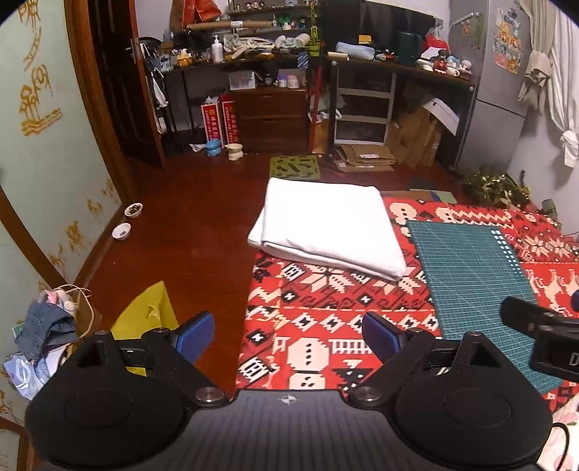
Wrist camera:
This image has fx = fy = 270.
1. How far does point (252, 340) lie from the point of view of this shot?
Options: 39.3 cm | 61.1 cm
39.3 cm
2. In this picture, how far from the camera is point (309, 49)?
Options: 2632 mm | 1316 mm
1316 mm
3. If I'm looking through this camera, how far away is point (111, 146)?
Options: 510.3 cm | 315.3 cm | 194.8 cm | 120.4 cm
120.4 cm
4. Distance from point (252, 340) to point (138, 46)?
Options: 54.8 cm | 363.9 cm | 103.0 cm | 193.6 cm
193.6 cm
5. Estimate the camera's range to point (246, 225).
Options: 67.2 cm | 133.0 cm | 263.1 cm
133.0 cm
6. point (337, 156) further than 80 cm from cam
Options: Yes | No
Yes
